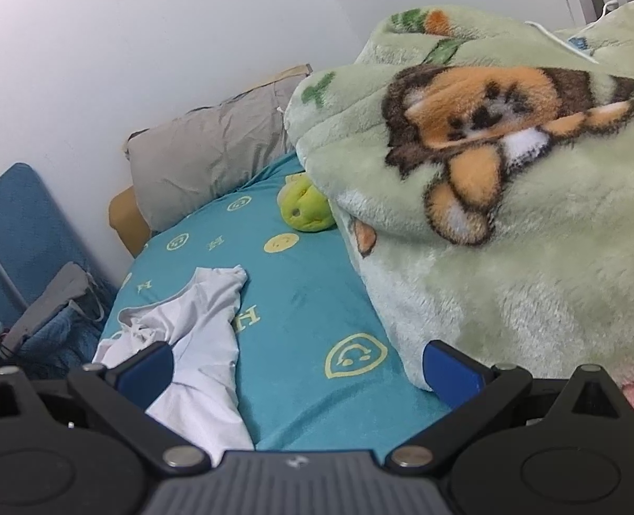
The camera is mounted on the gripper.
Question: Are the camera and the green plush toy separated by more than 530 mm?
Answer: Yep

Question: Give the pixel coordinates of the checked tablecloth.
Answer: Not found

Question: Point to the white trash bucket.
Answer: No white trash bucket in this image

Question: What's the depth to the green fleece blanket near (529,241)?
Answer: 166 mm

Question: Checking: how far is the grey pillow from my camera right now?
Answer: 1137 mm

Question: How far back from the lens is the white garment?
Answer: 553 mm

